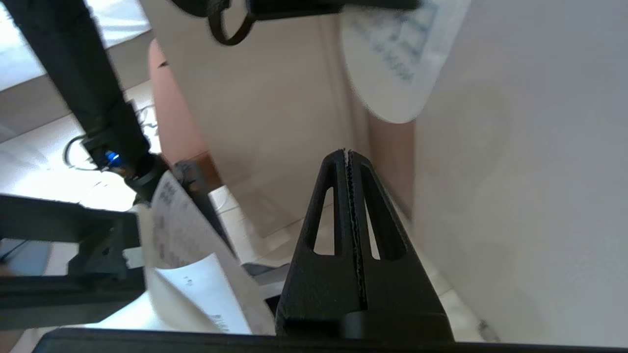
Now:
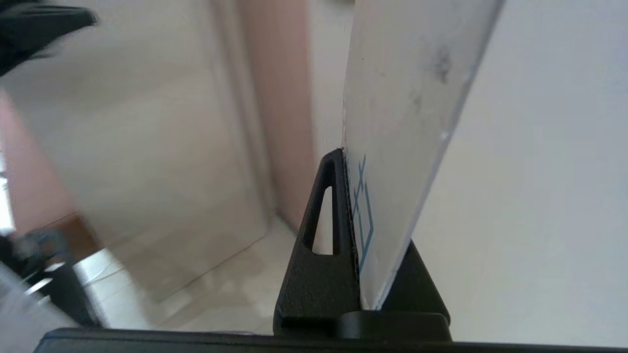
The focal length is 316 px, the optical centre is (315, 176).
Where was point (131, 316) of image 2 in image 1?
[244, 245]
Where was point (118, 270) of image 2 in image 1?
[236, 206]
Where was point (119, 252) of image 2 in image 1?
[234, 190]
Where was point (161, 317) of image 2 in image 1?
[265, 250]
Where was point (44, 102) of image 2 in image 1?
[187, 58]
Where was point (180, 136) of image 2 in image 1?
[288, 89]
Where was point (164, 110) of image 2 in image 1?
[276, 65]
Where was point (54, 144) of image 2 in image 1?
[193, 94]
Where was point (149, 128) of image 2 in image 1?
[263, 81]
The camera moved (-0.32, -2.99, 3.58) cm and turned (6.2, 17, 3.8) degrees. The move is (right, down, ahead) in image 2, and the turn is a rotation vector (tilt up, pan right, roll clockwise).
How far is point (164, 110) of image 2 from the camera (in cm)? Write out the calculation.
Match in image 1: (276, 65)
Lens distortion: small
Corrected for the turn = (276, 65) rotated by (-6.2, -17, -3.8) degrees = (170, 101)
Disparity in y = 101 − 110 = -9 px, too small to triangulate
Depth ≈ 68.9 cm
